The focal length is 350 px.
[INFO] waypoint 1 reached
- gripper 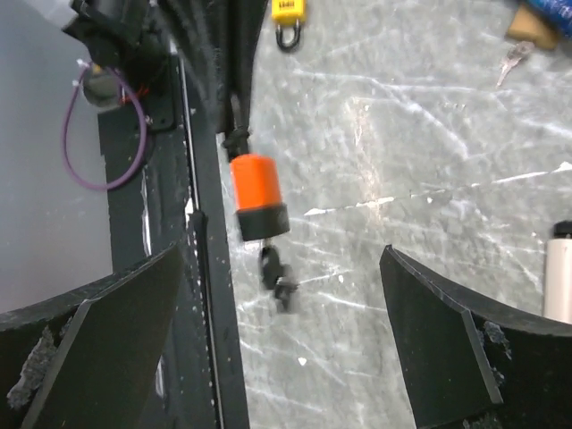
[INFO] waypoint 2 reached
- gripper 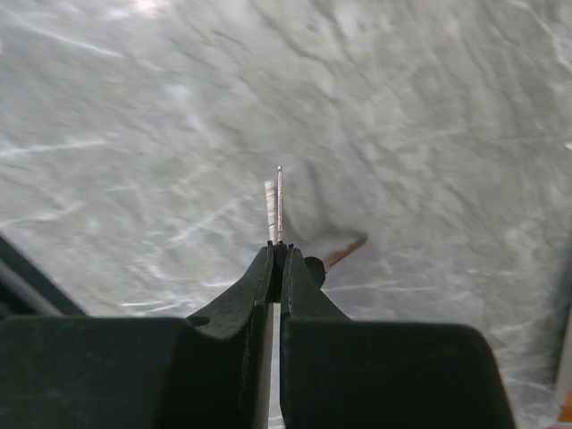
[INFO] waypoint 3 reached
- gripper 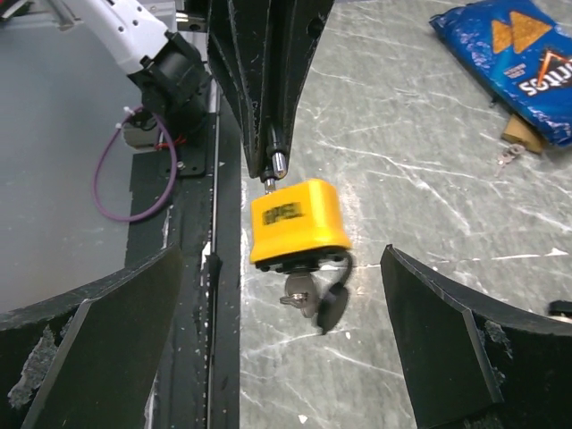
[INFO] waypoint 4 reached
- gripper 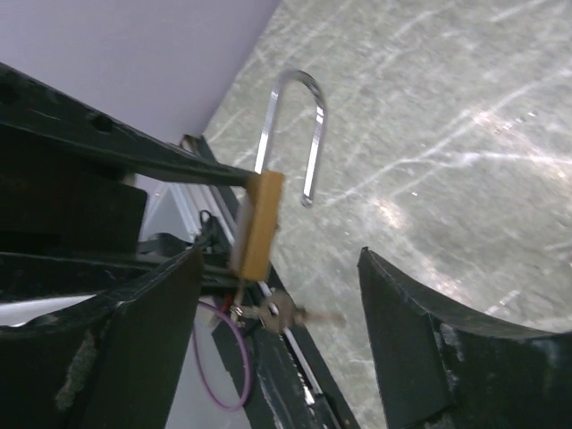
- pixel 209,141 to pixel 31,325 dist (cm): 59
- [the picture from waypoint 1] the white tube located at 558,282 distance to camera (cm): 37
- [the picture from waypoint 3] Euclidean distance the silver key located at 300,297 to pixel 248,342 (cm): 30
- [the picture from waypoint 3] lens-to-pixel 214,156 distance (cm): 54
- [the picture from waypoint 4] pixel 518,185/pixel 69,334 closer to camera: pixel 69,334
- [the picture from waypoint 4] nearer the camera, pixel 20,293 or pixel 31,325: pixel 31,325
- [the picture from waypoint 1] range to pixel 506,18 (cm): 45
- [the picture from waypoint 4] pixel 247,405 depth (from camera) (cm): 47
